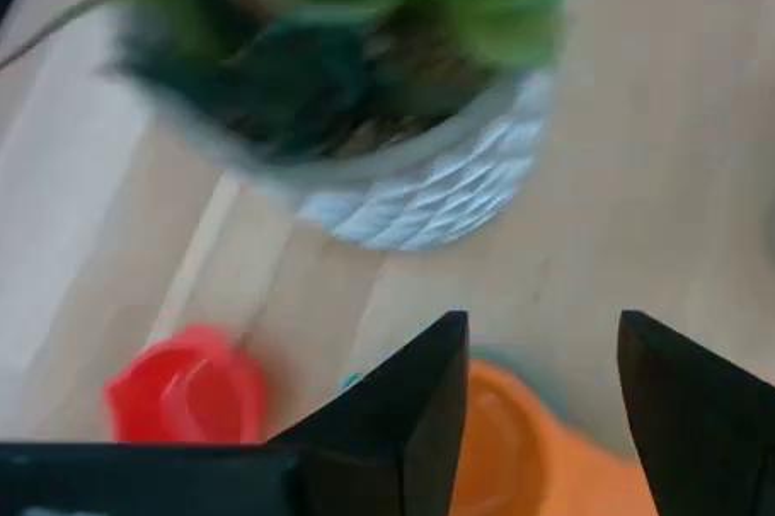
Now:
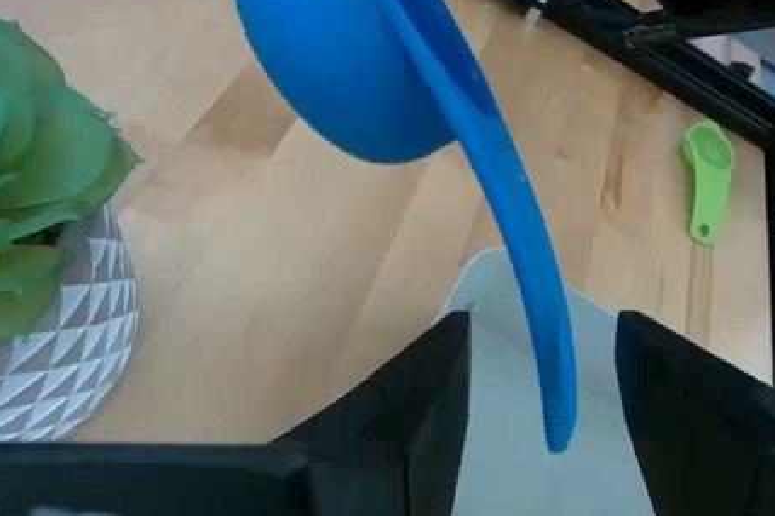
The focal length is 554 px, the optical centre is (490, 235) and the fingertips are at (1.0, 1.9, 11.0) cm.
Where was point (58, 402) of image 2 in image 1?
[452, 218]
